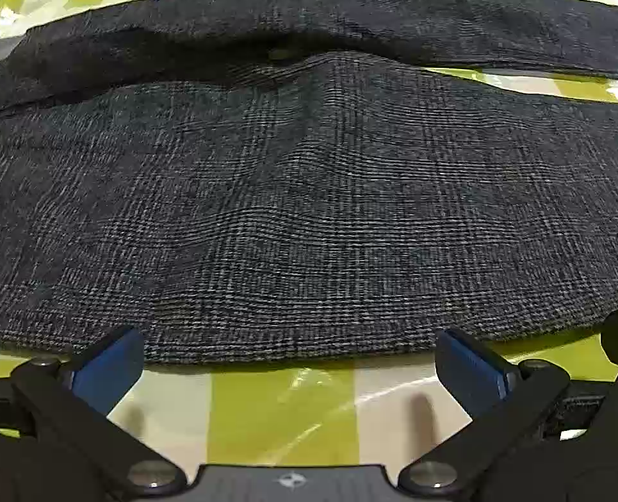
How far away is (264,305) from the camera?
198 millimetres

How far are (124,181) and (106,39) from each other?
0.366ft

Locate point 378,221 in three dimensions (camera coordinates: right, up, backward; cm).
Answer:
(3.3, 1.4, -22.3)

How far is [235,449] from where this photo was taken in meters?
0.16

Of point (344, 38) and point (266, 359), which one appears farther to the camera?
point (344, 38)

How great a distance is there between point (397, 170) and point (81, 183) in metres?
0.17

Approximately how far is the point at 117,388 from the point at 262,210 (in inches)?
4.70

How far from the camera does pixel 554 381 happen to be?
87mm

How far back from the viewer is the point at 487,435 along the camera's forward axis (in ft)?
0.23

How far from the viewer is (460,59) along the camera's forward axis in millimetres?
293

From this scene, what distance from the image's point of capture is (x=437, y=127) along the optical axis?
10.36 inches

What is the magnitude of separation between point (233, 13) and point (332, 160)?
0.442 ft

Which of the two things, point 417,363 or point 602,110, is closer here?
point 417,363

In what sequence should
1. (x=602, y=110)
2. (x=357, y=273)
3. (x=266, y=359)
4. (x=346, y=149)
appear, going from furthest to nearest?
1. (x=602, y=110)
2. (x=346, y=149)
3. (x=357, y=273)
4. (x=266, y=359)

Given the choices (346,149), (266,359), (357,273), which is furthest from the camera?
(346,149)

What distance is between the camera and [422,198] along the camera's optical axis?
0.23m

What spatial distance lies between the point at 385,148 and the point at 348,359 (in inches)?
4.77

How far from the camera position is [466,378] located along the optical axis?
12.1 cm

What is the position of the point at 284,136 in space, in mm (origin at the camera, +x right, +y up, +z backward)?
(-13, 62, -252)

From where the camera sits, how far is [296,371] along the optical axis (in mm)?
181

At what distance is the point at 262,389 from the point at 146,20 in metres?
0.25

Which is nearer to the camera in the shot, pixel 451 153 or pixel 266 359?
pixel 266 359

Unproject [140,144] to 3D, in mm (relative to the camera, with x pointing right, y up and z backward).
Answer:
(-99, 62, -264)
